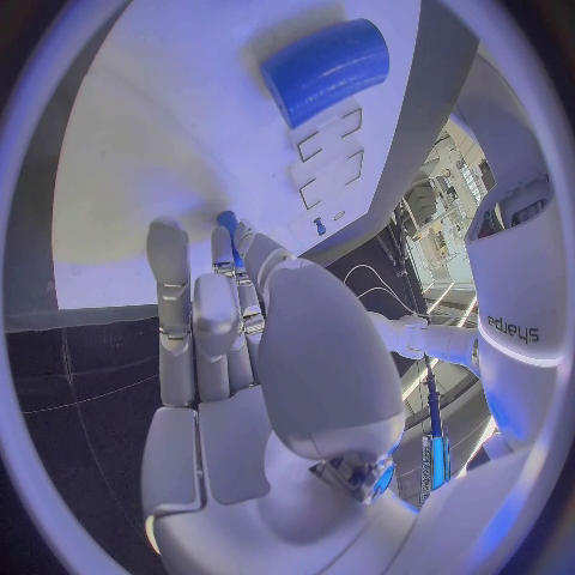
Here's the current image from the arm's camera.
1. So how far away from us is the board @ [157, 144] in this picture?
Around 0.062 meters
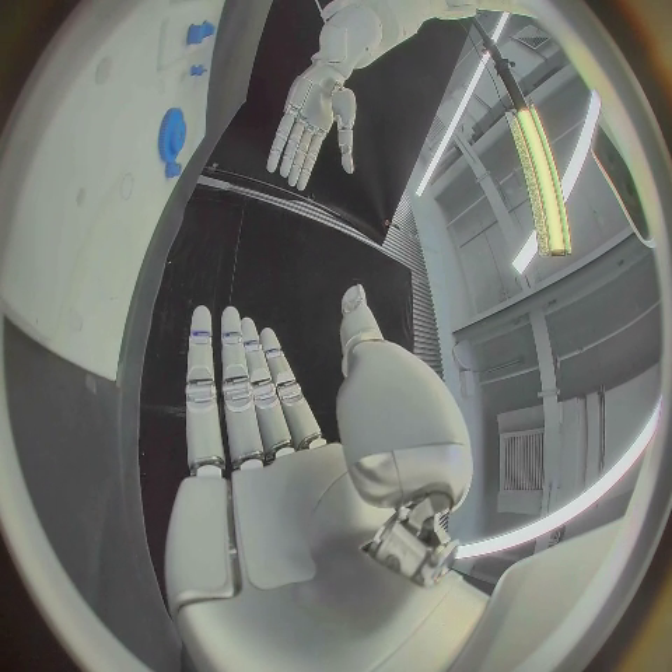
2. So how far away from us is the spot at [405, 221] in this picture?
Around 1.614 meters
